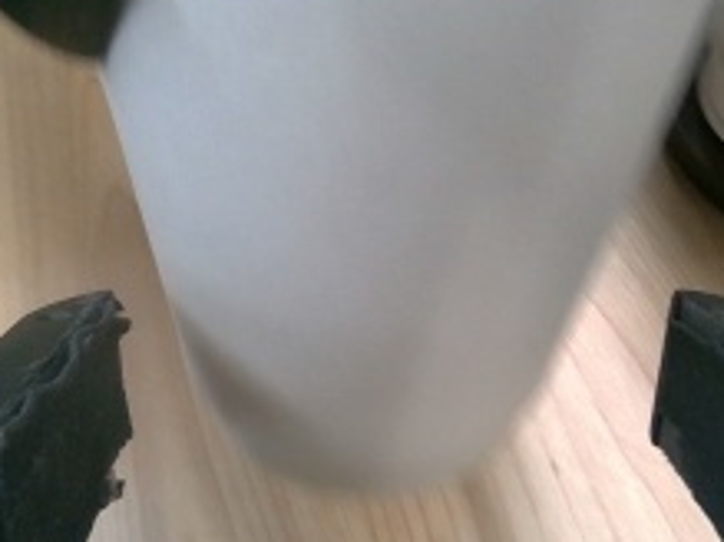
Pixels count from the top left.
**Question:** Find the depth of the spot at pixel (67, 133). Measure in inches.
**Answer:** 10.3 inches.

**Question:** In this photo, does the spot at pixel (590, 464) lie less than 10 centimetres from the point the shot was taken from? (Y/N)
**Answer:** N.

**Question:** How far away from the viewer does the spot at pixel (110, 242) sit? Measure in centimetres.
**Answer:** 23.3 centimetres.

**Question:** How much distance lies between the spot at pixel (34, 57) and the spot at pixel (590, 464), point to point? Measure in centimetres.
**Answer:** 25.5 centimetres.

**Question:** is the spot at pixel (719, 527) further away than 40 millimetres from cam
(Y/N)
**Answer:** Y.

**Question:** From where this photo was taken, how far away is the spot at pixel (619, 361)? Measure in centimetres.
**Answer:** 19.0 centimetres.

